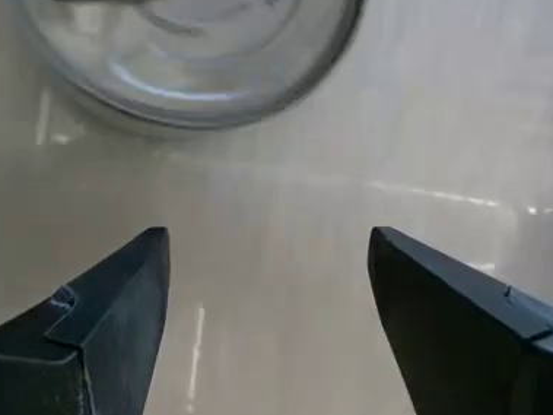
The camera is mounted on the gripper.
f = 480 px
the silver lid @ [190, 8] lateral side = Left
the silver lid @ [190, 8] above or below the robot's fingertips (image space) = Above
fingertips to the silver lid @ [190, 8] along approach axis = 33 mm
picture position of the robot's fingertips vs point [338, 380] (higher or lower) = Higher
